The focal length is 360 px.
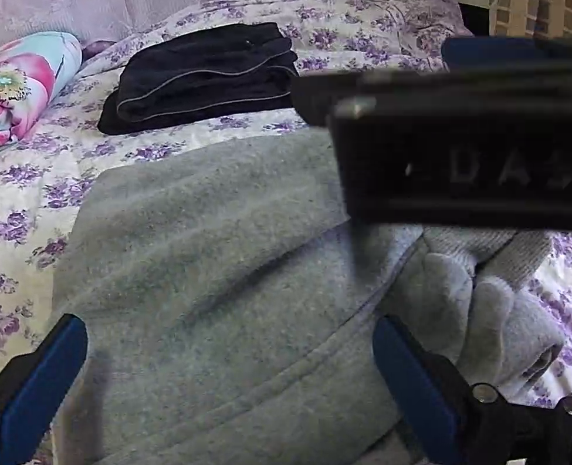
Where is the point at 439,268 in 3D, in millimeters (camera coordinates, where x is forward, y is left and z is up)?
(136, -62, -15)

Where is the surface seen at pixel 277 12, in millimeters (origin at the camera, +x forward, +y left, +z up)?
(697, 2, 486)

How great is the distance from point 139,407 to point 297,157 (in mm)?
123

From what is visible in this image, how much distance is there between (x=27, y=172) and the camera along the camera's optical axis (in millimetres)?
331

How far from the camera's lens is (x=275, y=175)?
159 mm

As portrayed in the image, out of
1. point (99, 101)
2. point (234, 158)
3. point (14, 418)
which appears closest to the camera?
point (14, 418)

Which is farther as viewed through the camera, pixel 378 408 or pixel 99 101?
pixel 99 101

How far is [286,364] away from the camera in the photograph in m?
0.112

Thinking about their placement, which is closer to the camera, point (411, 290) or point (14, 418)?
point (14, 418)

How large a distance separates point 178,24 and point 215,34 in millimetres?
250

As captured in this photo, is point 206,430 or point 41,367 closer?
point 41,367

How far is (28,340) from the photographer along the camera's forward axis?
0.177m

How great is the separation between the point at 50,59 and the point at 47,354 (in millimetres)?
661

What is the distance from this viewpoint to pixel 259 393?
105 mm

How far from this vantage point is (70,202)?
11.96 inches

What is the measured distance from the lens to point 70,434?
0.093 metres

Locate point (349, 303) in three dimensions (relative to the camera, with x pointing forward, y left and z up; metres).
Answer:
(0.128, -0.023, -0.025)

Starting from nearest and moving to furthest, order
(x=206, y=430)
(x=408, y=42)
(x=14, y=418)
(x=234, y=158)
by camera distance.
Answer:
(x=14, y=418) < (x=206, y=430) < (x=234, y=158) < (x=408, y=42)

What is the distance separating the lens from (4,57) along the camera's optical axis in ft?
1.492

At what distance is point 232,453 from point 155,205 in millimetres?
111

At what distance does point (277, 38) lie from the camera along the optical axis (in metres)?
0.470

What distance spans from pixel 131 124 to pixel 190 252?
1.175ft
